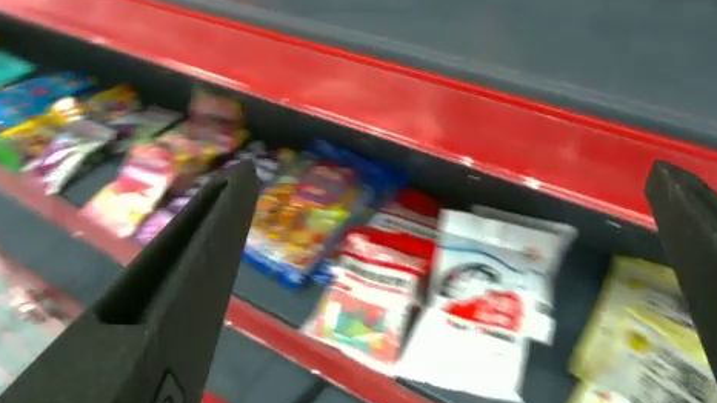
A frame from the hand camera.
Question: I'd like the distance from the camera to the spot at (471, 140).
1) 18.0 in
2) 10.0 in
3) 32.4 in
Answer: 2

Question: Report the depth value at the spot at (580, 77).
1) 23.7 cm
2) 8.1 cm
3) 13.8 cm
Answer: 1

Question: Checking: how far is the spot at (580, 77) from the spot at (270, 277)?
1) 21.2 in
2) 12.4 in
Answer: 1

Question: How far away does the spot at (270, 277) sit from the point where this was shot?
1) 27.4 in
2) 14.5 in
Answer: 1

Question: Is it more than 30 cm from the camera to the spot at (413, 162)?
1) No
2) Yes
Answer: 2

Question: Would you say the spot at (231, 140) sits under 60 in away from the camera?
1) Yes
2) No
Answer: 1

